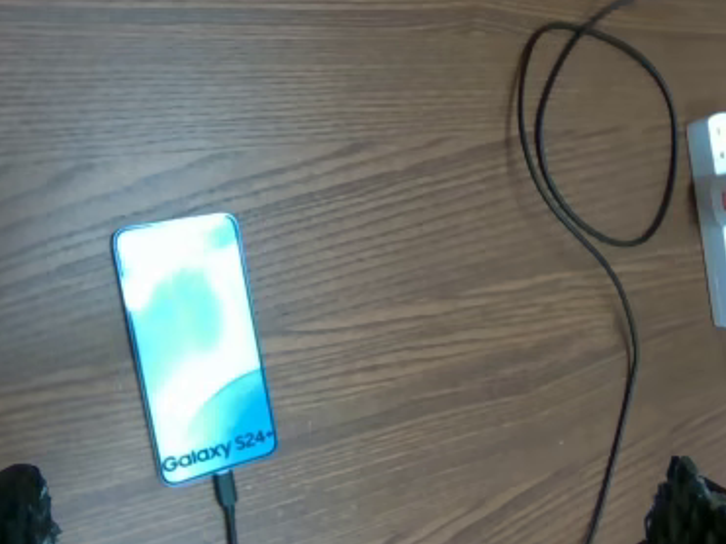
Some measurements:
| distance from camera to pixel (642,378) | 583 millimeters |
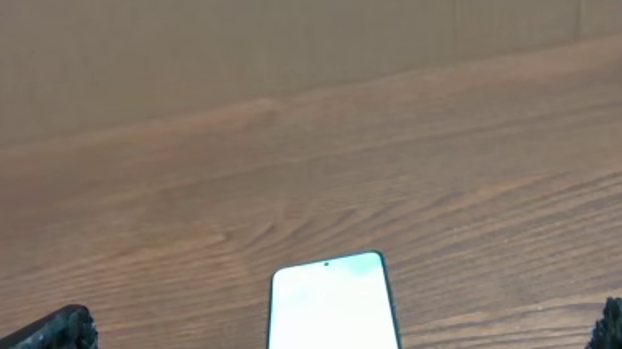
| distance from camera to pixel (244,80) | 620 millimeters |
